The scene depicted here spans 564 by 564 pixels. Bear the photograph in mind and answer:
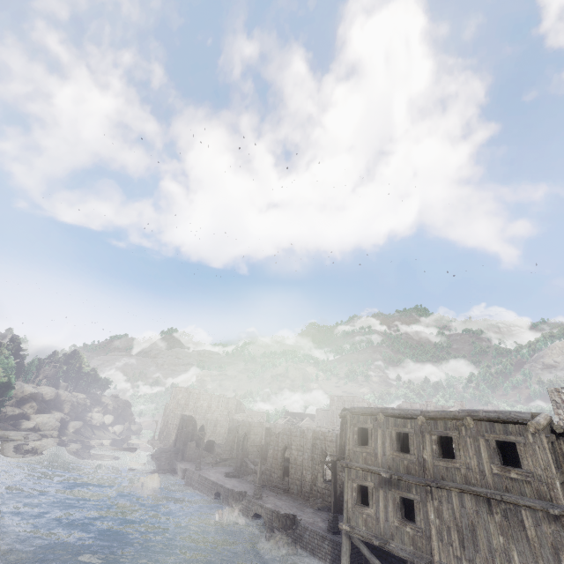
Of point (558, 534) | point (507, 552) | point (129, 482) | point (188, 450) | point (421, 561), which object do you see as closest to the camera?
point (558, 534)

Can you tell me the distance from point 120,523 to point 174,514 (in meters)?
5.06

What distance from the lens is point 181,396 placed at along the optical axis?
69.4 meters

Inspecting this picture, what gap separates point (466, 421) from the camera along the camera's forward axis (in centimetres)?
1261

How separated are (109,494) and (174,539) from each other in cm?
1542

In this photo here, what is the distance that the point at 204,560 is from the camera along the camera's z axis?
20.2 meters

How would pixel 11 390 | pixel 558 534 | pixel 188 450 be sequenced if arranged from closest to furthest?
pixel 558 534
pixel 188 450
pixel 11 390

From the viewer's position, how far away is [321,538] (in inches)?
827

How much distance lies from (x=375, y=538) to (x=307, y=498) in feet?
63.9

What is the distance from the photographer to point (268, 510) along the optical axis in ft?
84.8

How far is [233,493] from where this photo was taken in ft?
102

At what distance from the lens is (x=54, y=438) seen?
7750cm

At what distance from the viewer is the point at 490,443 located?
11727mm

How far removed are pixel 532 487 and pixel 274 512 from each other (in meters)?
22.1

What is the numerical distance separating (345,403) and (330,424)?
16.6 ft

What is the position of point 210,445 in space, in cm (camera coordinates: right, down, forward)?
(-1398, 3183, 5491)

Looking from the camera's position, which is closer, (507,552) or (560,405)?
(507,552)

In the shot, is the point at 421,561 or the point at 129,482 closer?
the point at 421,561

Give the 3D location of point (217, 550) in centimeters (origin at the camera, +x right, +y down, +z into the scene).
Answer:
(-500, 2070, 2175)

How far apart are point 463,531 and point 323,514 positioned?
1850 cm

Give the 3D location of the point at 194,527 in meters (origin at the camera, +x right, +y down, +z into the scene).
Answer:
(-7.95, 22.25, 25.56)

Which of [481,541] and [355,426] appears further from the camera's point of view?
[355,426]

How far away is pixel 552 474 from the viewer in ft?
33.4
